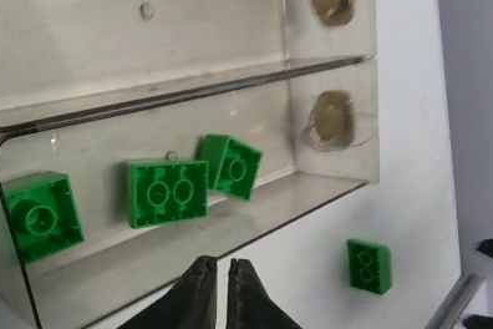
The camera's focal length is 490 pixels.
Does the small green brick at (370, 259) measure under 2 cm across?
no
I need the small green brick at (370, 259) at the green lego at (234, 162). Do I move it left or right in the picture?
left
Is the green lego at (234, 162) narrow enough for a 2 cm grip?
no
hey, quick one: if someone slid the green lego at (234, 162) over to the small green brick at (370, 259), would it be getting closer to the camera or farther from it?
farther
